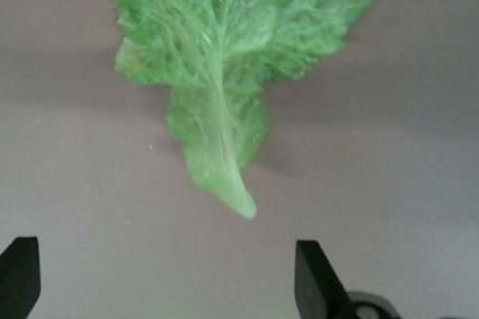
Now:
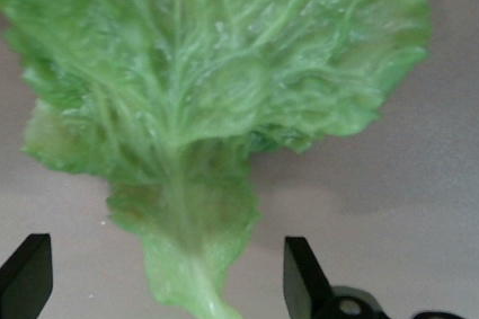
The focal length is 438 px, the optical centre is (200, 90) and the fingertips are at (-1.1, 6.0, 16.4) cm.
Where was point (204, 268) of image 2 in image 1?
[234, 153]
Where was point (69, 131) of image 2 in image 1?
[145, 59]
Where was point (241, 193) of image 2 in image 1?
[258, 107]
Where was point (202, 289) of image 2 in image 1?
[231, 169]
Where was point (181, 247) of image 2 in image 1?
[218, 136]
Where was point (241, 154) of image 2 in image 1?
[258, 80]
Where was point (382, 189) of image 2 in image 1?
[350, 112]
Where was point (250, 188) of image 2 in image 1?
[263, 106]
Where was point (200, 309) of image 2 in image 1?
[227, 189]
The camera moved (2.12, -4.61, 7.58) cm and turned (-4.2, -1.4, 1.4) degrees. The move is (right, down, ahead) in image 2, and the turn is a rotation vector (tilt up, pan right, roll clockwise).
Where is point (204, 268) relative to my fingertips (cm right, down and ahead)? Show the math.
Match in image 1: (234, 153)
Lens distortion: small
Corrected for the turn = (234, 153) rotated by (4.2, 1.4, -1.4) degrees = (246, 120)
Parallax in y = 120 - 268 = -148 px
Pixels from centre = 120 - 90 = 30 px
Depth = (focal length * move down - pixels from centre * move ahead) / parallax = (438 * (-4.61) - 30 * 7.58) / (-148) = (-2019.18 - 227.4) / (-148) = -2246.58 / (-148) = 15.2 cm
Right of the camera = (x - centre x) * depth / focal length = (204 - 200) * 15.2 / 438 = 0.1 cm
Down from the camera = (y - centre y) * depth / focal length = (268 - 90) * 15.2 / 438 = 6.2 cm
Offset = (right, down, depth) - fingertips = (0.1, 6.2, 15.2) - (-1.1, 6.0, 16.4) = (1.2, 0.2, -1.2) cm
Between the fingers? yes
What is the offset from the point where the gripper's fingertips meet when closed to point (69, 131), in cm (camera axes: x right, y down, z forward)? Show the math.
Match in image 1: (145, 59)
Lens distortion: small
Corrected for the turn = (145, 59) rotated by (4.2, 1.4, -1.4) degrees = (154, 28)
Parallax in y = 28 - 131 = -103 px
Pixels from centre = 28 - 90 = -62 px
Depth = (focal length * move down - pixels from centre * move ahead) / parallax = (438 * (-4.61) - (-62) * 7.58) / (-103) = (-2019.18 - (-469.96)) / (-103) = -1549.22 / (-103) = 15.0 cm
Right of the camera = (x - centre x) * depth / focal length = (69 - 200) * 15.0 / 438 = -4.5 cm
Down from the camera = (y - centre y) * depth / focal length = (131 - 90) * 15.0 / 438 = 1.4 cm
Offset = (right, down, depth) - fingertips = (-4.5, 1.4, 15.0) - (-1.1, 6.0, 16.4) = (-3.4, -4.6, -1.4) cm
Between the fingers? no
